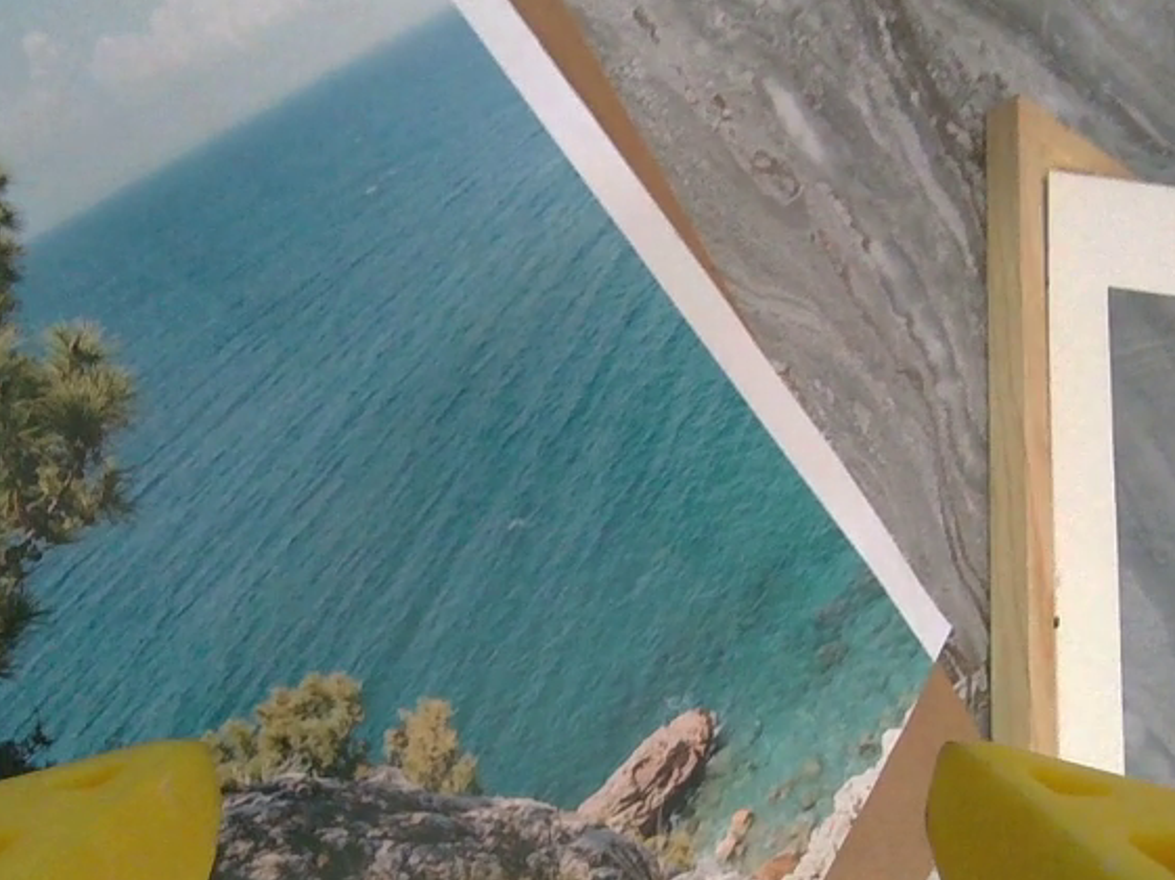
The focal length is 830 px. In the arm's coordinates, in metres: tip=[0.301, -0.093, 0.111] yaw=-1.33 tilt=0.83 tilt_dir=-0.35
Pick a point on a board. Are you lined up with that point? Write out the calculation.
Board: pixel (866, 866)
Where the gripper would land if lowered vertically: (342, 727)
Offset right in the picture ≈ 0.159 m
Offset up in the picture ≈ -0.047 m
Picture right, in the arm's axes = (cos(yaw), sin(yaw)) = (cos(-1.33), sin(-1.33)) = (0.238, -0.971)
Picture up, in the arm's axes = (-sin(yaw), cos(yaw)) = (0.971, 0.238)
Move = offset right × picture right + offset up × picture up = 0.159 × (0.238, -0.971) + (-0.047) × (0.971, 0.238) = (-0.008, -0.166) m
Goal = tip + move = (0.301, -0.093) + (-0.008, -0.166) = (0.293, -0.259) m
Distance to move = √((-0.008)² + (-0.166)²) = 0.166 m
Lined up (within 0.02 m)? 0.166 ≥ 0.02, so no
